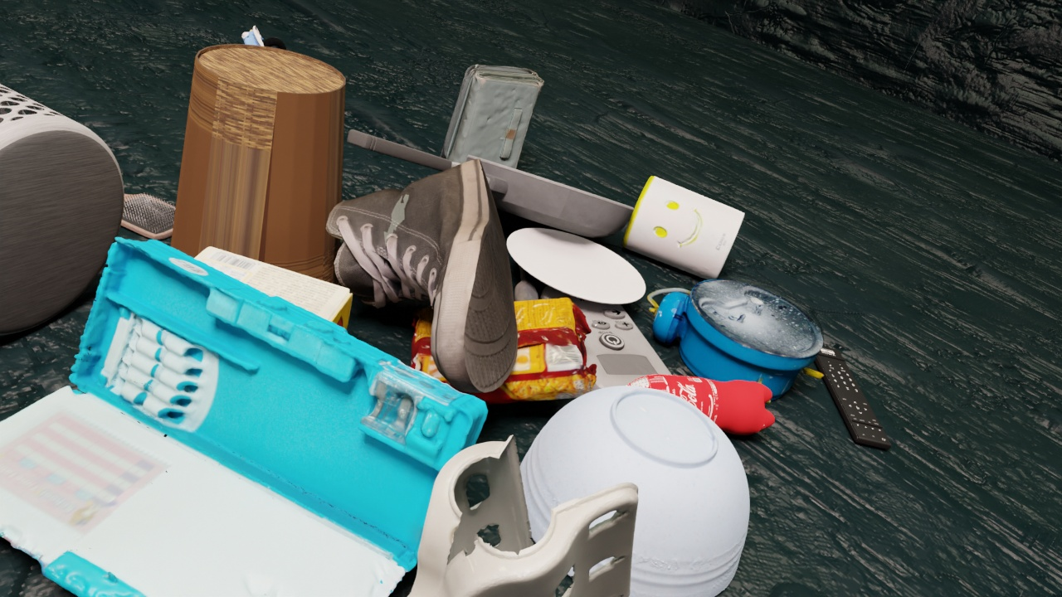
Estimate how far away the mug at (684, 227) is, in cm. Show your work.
Opposite edges: (633, 208), (731, 248)
Actual span ≈ 11.3 cm
Span in the image = √((731 − 633)² + (248 − 208)²) = 106 px
Focal length ≈ 760 px
Depth = focal length × actual span ÷ span in the image = 760 × 11.3 ÷ 106 = 81.0 cm
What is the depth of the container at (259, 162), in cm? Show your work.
Opposite edges: (277, 49), (253, 259)
Actual span ≈ 15.9 cm
Span in the image = √((277 − 253)² + (259 − 49)²) = 211 px
Depth = focal length × actual span ÷ span in the image = 760 × 15.9 ÷ 211 = 57.3 cm
